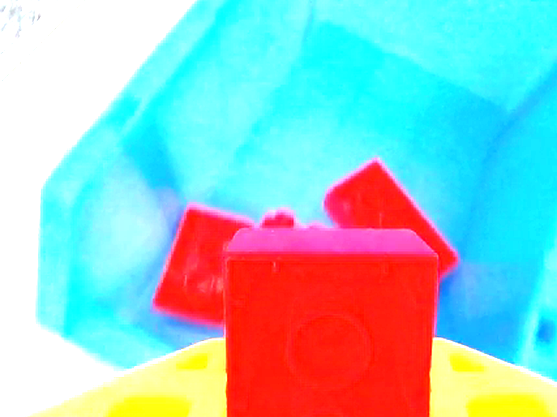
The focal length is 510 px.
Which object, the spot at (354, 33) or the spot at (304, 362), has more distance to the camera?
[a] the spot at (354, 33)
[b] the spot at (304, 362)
[a]
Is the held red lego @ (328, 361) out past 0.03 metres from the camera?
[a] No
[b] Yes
[b]
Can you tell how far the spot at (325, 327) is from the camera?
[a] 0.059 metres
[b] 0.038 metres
[a]
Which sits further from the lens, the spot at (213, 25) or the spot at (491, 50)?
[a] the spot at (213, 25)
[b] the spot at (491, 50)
[b]
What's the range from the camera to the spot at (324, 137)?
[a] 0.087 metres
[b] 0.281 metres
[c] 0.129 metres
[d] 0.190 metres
[b]
